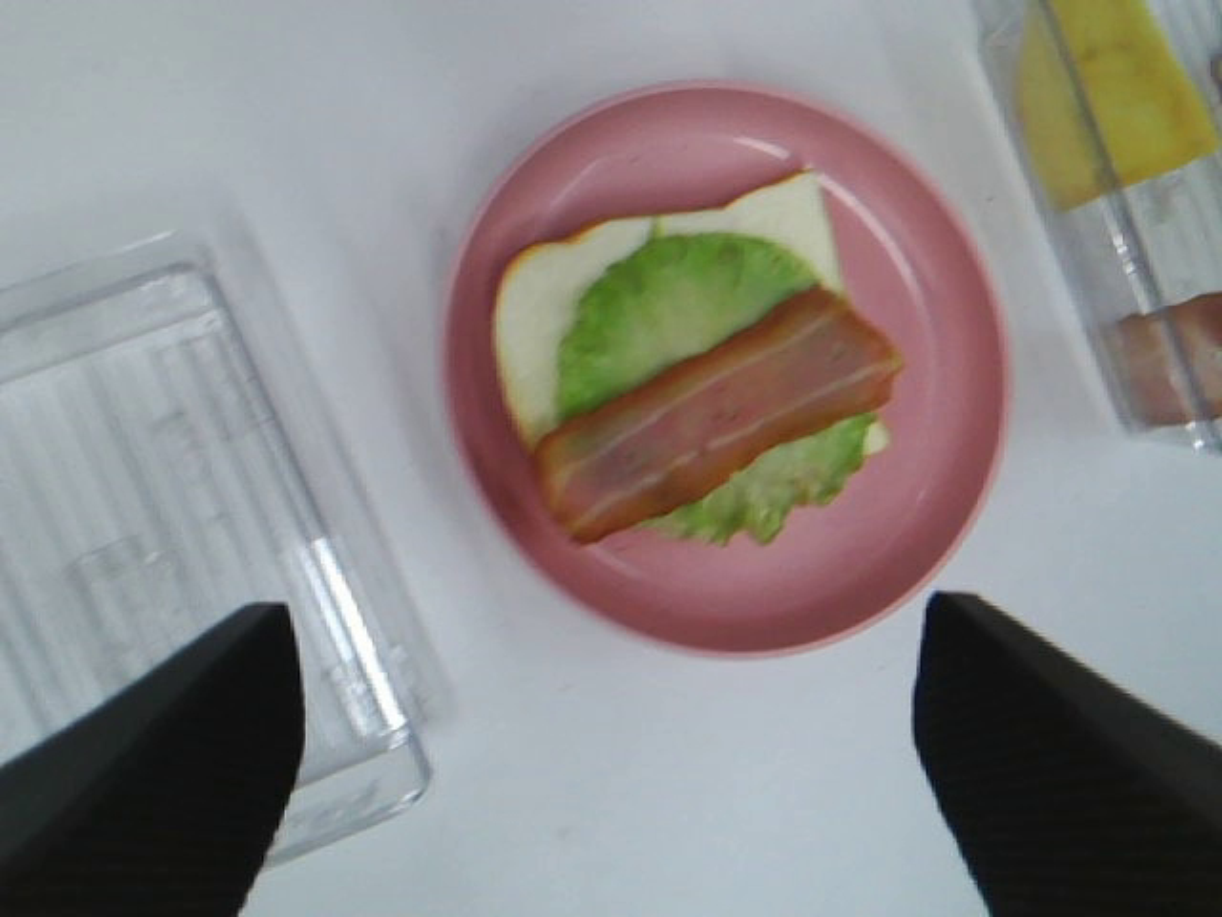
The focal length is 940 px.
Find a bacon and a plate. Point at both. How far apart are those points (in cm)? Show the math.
Bacon: at (812, 363), depth ≈ 33.4 cm
Plate: at (690, 144), depth ≈ 35.3 cm
Difference in the image plane ≈ 9.3 cm
Depth difference = 35.3 − 33.4 = 1.9 cm
Straight-line distance = √(difference in the image plane² + depth difference²) = √(9.3² + 1.9²) = 9.5 cm
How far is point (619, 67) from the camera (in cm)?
36.3
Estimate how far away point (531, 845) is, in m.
0.352
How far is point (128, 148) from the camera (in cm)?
33.8
